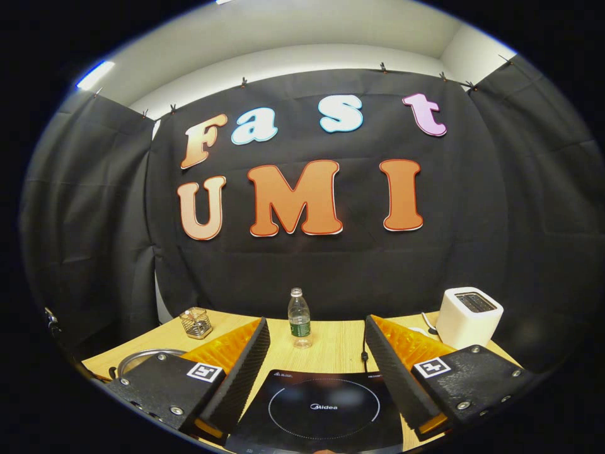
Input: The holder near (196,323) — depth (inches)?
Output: That's 22.0 inches.
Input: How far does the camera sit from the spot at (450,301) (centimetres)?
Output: Approximately 41.2 centimetres.
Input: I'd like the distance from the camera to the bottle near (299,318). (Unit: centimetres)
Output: The depth is 51.1 centimetres.
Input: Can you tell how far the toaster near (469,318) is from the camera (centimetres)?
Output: The toaster near (469,318) sits about 29.4 centimetres away.
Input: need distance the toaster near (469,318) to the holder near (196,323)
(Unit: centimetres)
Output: They're about 81.0 centimetres apart.
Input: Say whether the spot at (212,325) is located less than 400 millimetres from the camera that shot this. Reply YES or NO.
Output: NO
